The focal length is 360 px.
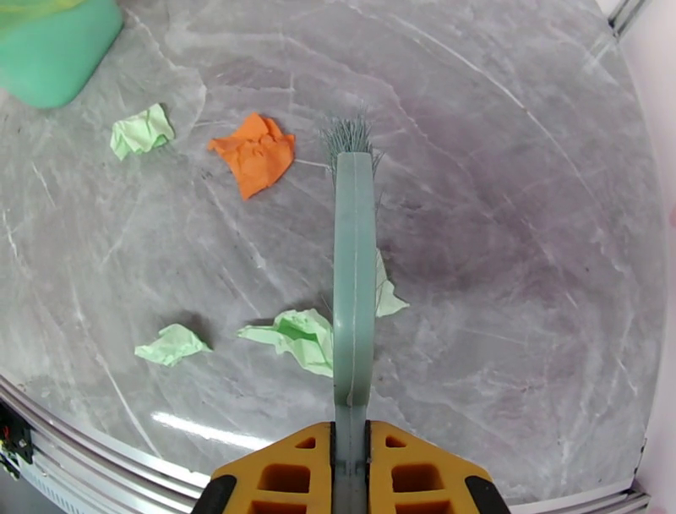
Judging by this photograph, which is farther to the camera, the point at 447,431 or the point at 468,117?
the point at 468,117

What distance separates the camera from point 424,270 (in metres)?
0.285

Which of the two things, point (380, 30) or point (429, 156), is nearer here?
point (429, 156)

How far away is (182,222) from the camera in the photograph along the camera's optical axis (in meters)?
0.299

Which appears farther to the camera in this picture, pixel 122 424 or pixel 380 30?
pixel 380 30

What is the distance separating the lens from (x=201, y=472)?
0.862ft

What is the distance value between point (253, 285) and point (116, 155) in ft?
0.736

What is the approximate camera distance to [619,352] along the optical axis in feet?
0.868

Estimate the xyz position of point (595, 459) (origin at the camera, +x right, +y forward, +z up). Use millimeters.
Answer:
(255, 247, -207)

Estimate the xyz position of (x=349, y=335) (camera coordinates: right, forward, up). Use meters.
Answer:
(0.000, 0.076, -0.017)

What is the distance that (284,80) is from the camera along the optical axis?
12.55 inches

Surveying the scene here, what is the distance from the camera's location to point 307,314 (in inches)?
11.00

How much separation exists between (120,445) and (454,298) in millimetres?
359

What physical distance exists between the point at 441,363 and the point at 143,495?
1.104 feet

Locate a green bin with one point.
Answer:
(51, 46)

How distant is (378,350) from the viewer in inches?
10.89

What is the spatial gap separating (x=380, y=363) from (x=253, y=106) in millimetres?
260

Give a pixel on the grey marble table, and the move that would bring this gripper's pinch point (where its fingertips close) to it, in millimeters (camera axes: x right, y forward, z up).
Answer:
(508,211), offset (139, 201, 90)

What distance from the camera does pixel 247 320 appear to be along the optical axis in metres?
0.284
